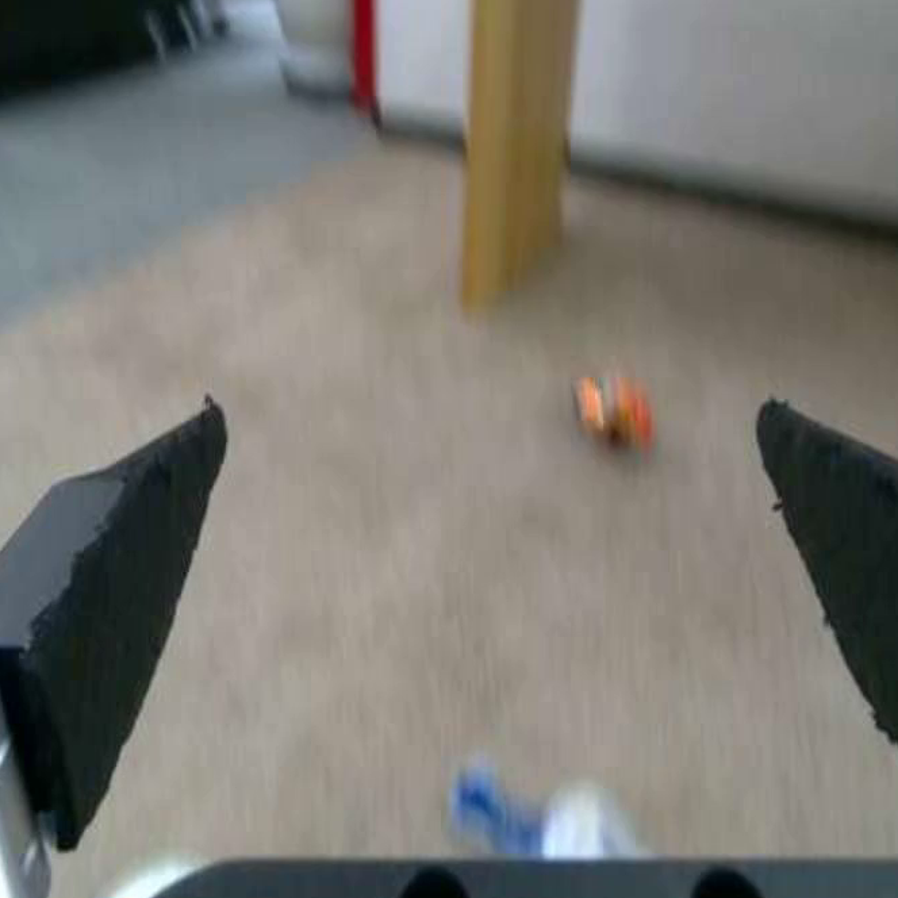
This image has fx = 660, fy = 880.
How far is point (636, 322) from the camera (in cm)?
96.5
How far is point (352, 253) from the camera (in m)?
1.115
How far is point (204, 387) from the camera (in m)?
0.812
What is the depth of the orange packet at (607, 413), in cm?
72.4
